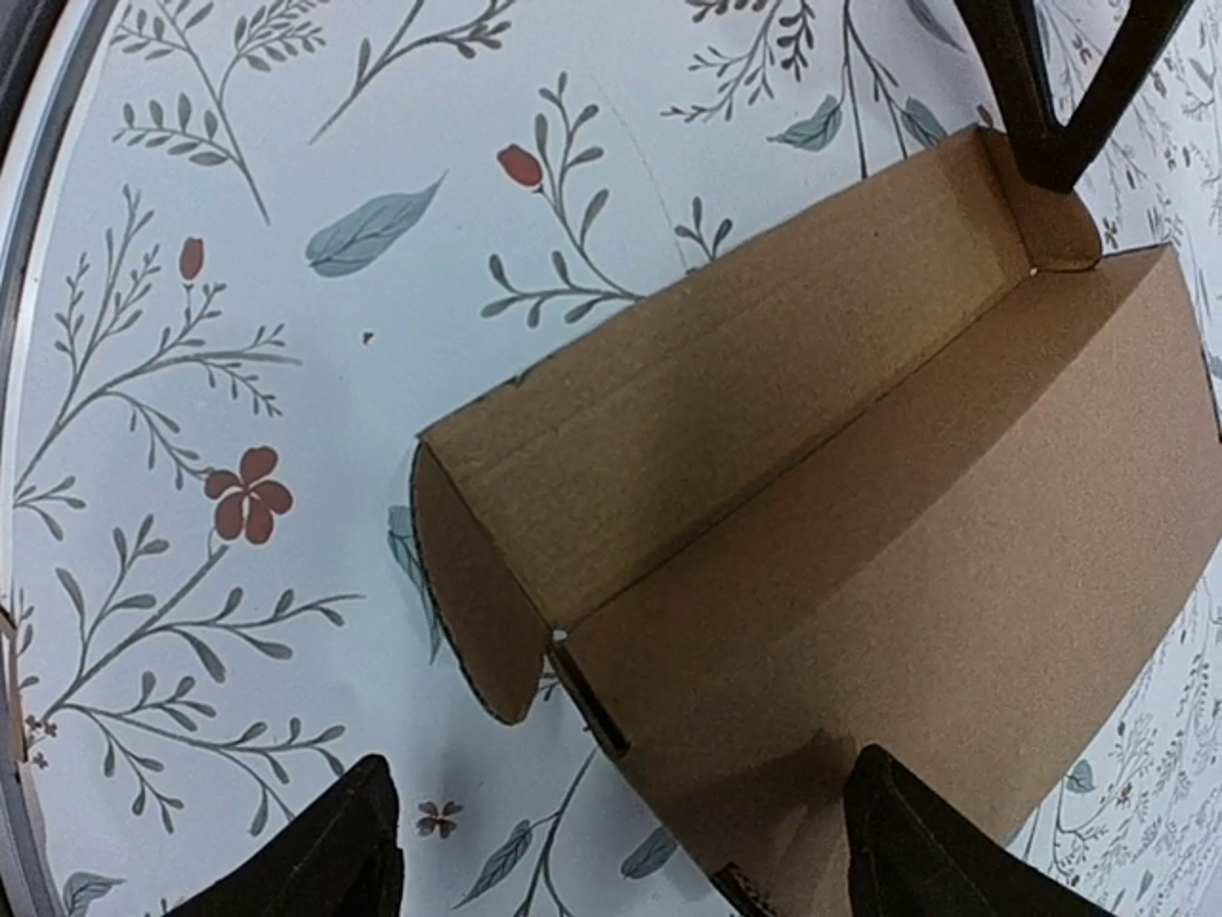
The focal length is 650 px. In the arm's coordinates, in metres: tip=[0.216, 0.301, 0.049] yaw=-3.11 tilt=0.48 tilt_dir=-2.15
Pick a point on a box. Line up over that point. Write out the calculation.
Box: at (881, 482)
Where the gripper would land: (565, 694)
Offset right in the picture ≈ 0.052 m
Offset up in the picture ≈ 0.045 m
Picture right, in the arm's axes = (cos(yaw), sin(yaw)) = (cos(-3.11), sin(-3.11)) = (-1.000, -0.032)
Picture up, in the arm's axes = (-sin(yaw), cos(yaw)) = (0.032, -1.000)
Move = offset right * picture right + offset up * picture up = 0.052 * (-1.000, -0.032) + 0.045 * (0.032, -1.000) = (-0.051, -0.047) m
Goal = tip + move = (0.216, 0.301) + (-0.051, -0.047) = (0.165, 0.254) m
Length of the move = sqrt((-0.051)^2 + (-0.047)^2) = 0.069 m
Lined up before the move (within 0.02 m)? 0.069 >= 0.02, so no
